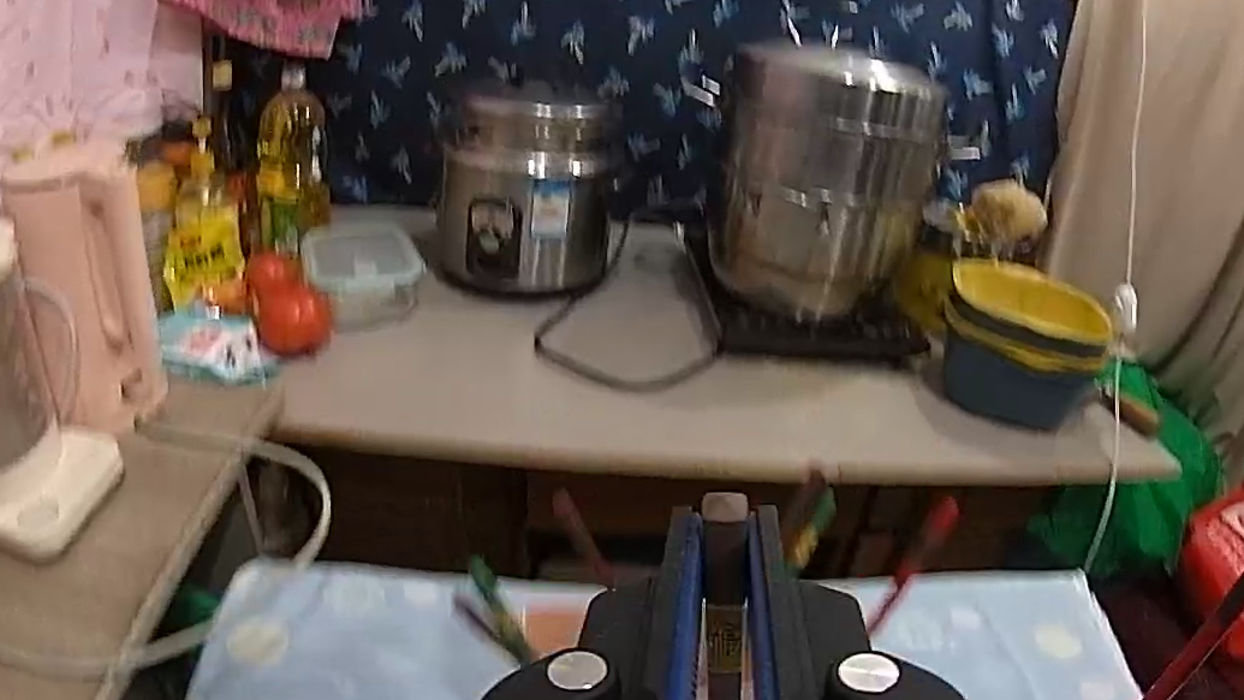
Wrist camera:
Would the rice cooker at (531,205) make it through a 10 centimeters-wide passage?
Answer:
No.
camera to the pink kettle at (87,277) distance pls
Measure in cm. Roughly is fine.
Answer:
43 centimeters.
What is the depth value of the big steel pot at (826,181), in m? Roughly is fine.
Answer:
0.82 meters.
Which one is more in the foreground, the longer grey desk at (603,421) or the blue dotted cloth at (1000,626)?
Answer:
The blue dotted cloth.
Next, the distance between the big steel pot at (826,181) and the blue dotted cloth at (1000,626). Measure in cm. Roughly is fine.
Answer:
51 centimeters.
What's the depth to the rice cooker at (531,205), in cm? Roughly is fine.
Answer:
87 centimeters.
